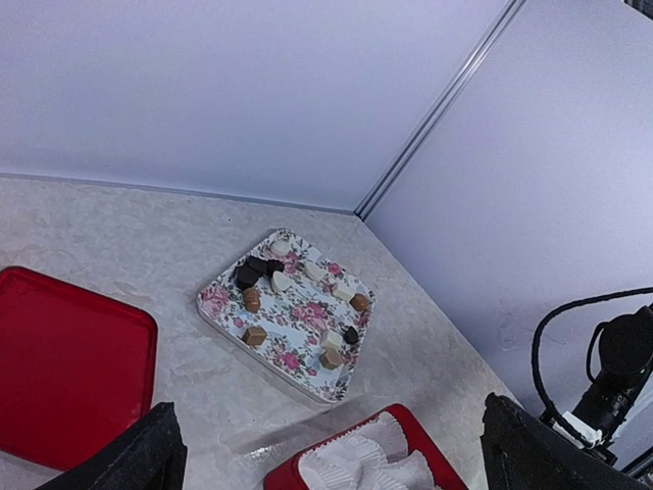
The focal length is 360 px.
- Choose true or false: in the wrist camera view, the gripper is to the right of the red lid near (78, 349).
[A] false
[B] true
- B
- Which is horizontally closer to the left edge of the image, the red lid near (78, 349) or the chocolate near (255, 336)?
[A] the red lid
[B] the chocolate
- A
- Which would a tape measure from the camera show a bigger reading for, the red lid near (78, 349) or the chocolate near (255, 336)?
[A] the chocolate
[B] the red lid
- A
- If the red lid near (78, 349) and the chocolate near (255, 336) swapped places, would the red lid near (78, 349) look smaller to the camera afterward?
[A] yes
[B] no
- A
